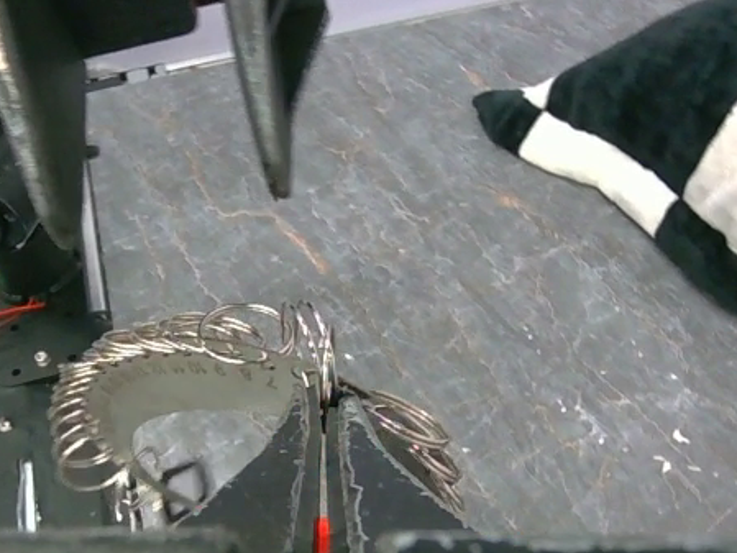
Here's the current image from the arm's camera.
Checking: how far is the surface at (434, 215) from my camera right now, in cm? 59.1 centimetres
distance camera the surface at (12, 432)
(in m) 0.459 metres
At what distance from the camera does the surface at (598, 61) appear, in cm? 56.8 centimetres
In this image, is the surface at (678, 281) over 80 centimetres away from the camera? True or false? false
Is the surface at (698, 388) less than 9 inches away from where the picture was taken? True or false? false
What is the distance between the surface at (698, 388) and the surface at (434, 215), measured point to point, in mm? 235 millimetres
